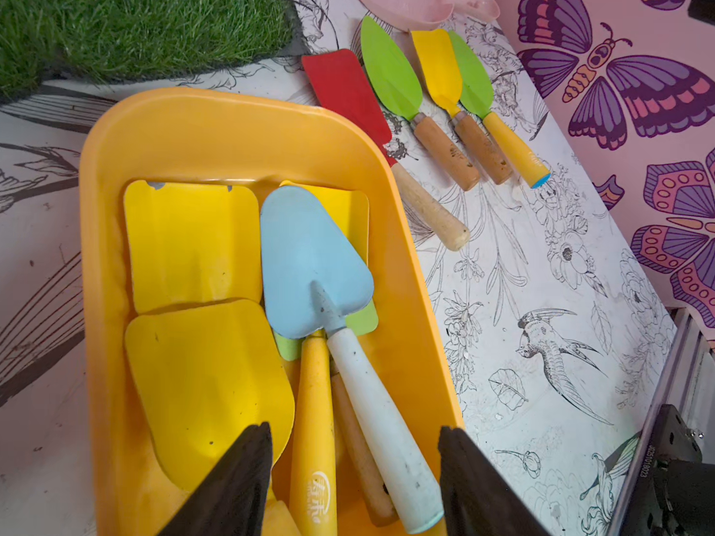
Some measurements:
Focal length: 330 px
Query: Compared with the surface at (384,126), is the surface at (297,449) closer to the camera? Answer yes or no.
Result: yes
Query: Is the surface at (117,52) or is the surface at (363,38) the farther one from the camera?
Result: the surface at (363,38)
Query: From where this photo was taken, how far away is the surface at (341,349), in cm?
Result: 19.4 cm
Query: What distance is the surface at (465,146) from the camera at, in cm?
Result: 37.1 cm
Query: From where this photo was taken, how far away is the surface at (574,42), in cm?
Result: 49.2 cm
